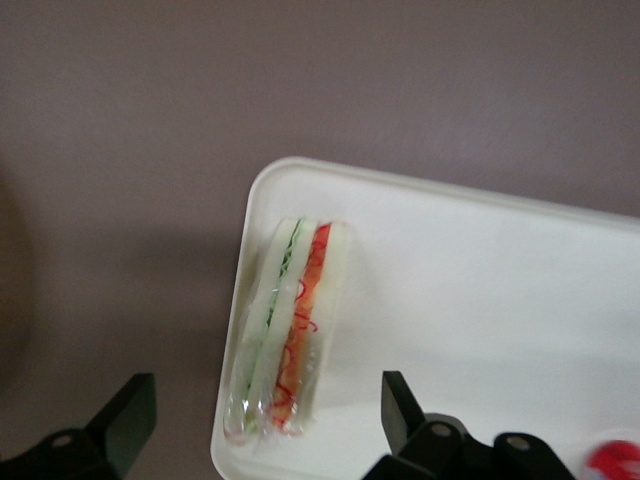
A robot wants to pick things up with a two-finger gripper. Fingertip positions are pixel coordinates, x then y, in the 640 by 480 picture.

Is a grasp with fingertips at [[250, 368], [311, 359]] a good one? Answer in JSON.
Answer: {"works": false, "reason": "too_narrow"}

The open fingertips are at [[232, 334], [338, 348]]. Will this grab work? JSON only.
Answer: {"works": true}

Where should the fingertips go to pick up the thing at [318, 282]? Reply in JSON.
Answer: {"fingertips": [[236, 312], [342, 340]]}

